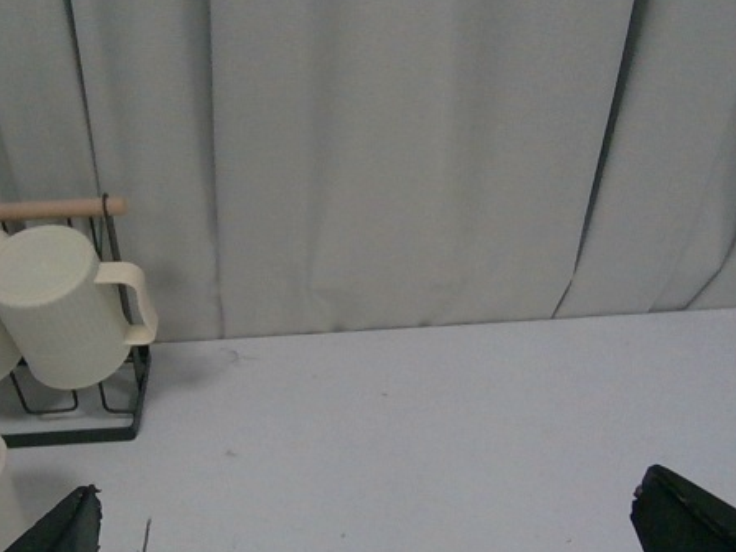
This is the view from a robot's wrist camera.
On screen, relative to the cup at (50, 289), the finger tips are lower.
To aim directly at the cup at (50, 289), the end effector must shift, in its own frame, down.
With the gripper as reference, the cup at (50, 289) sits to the left.
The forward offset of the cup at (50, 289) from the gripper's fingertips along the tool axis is 0.309 m.
